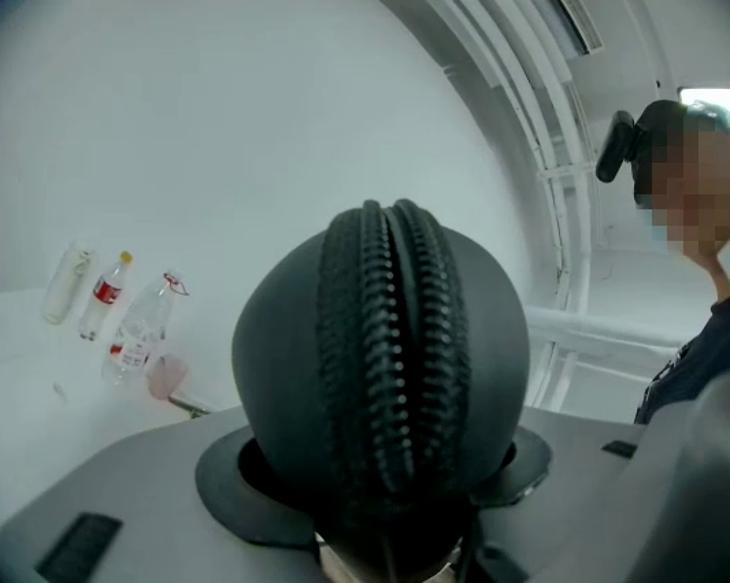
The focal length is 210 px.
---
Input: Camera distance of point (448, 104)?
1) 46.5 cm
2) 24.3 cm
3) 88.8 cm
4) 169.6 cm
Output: 3) 88.8 cm
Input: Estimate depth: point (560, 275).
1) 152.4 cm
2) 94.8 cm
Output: 1) 152.4 cm
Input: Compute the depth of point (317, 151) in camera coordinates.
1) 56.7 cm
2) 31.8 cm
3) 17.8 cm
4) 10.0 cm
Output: 1) 56.7 cm
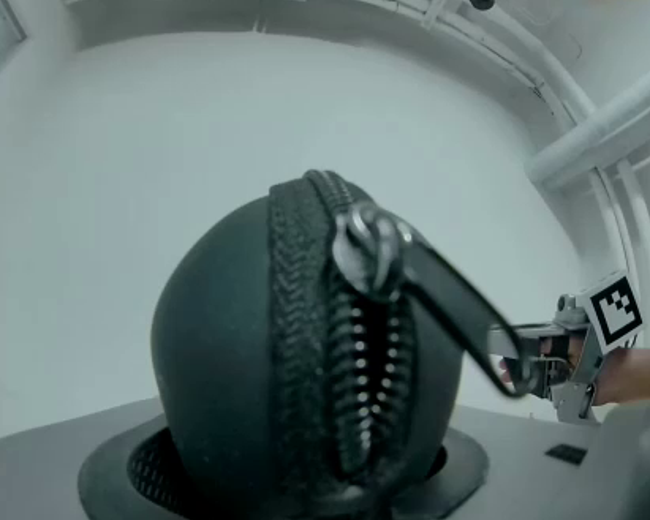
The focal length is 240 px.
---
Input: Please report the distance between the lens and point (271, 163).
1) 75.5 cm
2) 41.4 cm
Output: 1) 75.5 cm
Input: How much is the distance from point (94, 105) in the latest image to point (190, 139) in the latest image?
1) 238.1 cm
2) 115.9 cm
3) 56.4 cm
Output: 3) 56.4 cm
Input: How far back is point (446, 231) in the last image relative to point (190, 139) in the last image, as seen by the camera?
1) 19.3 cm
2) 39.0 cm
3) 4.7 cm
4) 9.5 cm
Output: 1) 19.3 cm
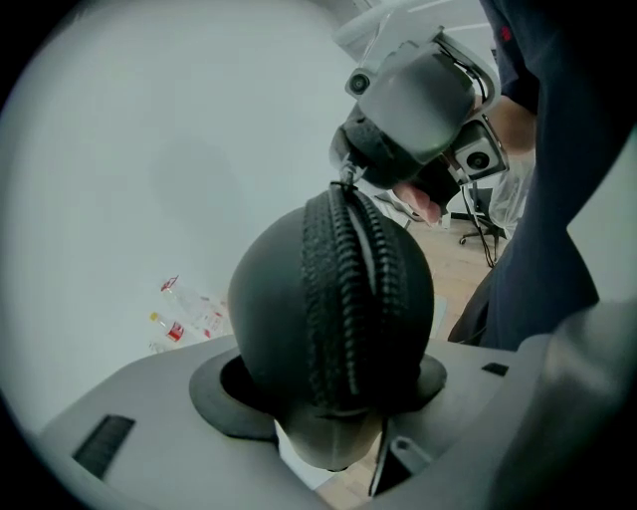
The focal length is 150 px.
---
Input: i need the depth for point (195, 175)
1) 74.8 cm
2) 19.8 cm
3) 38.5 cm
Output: 3) 38.5 cm
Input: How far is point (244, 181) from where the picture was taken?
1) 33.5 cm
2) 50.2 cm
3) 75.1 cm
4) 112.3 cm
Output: 2) 50.2 cm
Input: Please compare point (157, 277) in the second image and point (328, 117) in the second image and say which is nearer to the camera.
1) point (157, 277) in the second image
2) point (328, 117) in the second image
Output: 1) point (157, 277) in the second image
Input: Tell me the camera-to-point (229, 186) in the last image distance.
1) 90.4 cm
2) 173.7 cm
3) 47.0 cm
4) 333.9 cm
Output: 3) 47.0 cm
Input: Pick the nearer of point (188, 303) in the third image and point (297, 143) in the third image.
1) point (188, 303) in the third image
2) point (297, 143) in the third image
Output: 1) point (188, 303) in the third image
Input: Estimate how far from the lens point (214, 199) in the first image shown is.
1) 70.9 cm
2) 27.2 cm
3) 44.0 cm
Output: 3) 44.0 cm
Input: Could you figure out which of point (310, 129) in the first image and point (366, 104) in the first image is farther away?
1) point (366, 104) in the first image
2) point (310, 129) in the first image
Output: 1) point (366, 104) in the first image
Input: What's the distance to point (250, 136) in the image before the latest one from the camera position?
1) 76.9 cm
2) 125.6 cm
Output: 1) 76.9 cm
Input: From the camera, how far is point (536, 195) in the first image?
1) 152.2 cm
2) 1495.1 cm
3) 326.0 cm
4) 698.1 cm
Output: 1) 152.2 cm
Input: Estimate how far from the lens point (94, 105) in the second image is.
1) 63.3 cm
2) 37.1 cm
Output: 1) 63.3 cm
